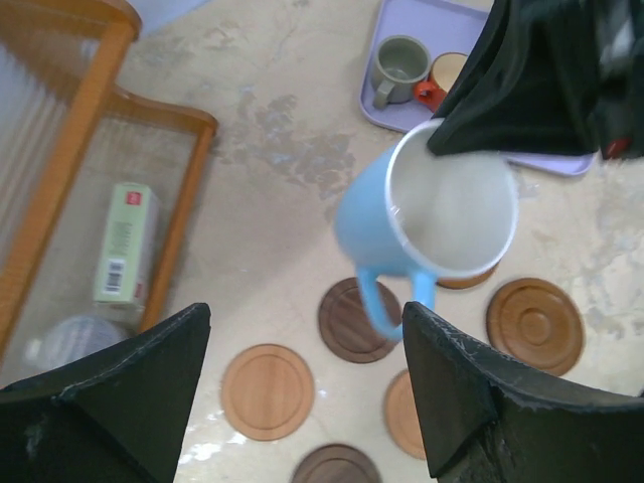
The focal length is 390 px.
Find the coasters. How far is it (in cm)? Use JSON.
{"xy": [267, 390], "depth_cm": 38.5}
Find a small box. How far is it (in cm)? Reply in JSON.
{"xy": [126, 242], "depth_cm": 35.8}
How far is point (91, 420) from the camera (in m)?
0.071
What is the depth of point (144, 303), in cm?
38.0
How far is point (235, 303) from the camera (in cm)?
41.1
